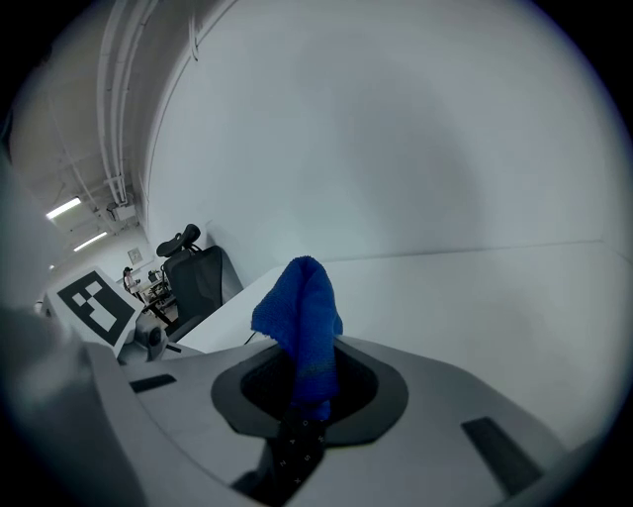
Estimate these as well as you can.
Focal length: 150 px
### At what distance from the camera does the surface at (320, 243) appear in m? Return JSON.
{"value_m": 0.442}

### distance the surface at (270, 126) and the surface at (320, 243)
[m] Return JSON.
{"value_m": 0.379}

### Camera-to-surface at (382, 190) range in m? Return JSON.
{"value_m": 0.307}

### what is distance between the surface at (201, 204) and the surface at (437, 229)
[m] Return JSON.
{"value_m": 0.976}

